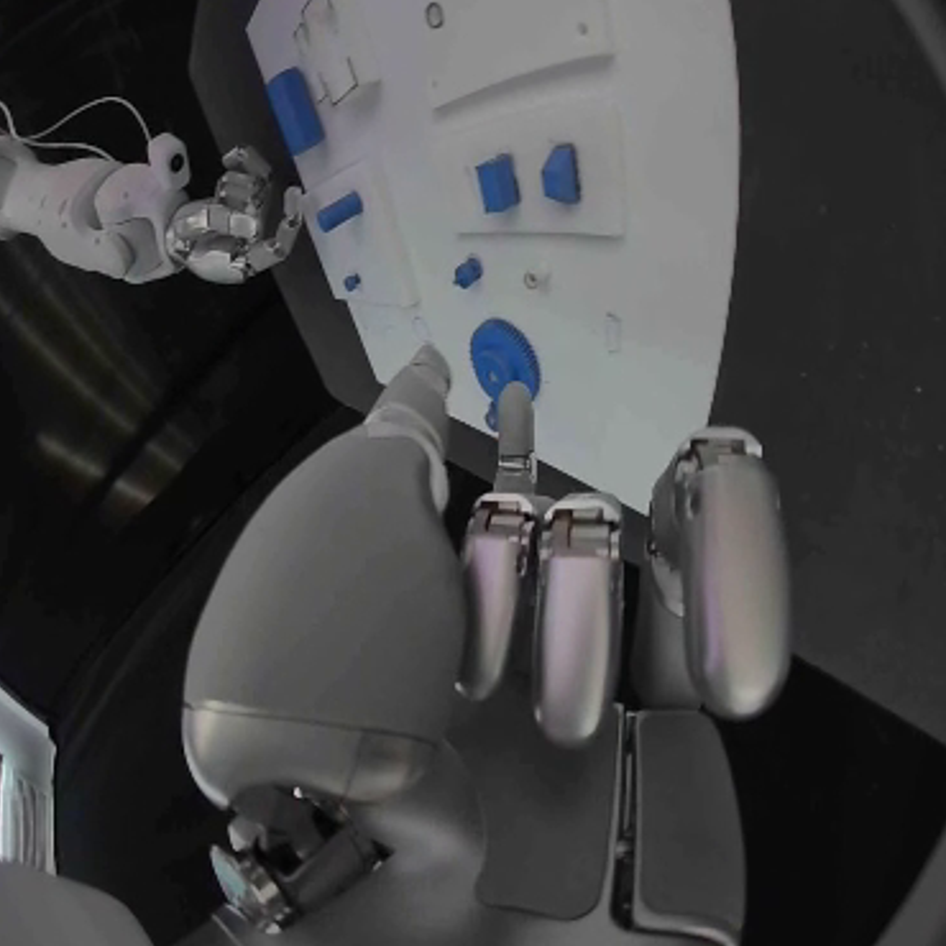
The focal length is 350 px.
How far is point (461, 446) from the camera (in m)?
0.39
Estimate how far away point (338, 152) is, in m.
0.24
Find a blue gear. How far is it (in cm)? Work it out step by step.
Location: (504, 351)
Edges: (471, 359), (538, 359)
Size in pixels = 538 − 471 = 67 px
Real size ≈ 4.8 cm
Distance = focal length × real size / size in pixels = 350 × 4.8 / 67 = 25.1 cm
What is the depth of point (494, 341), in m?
0.23
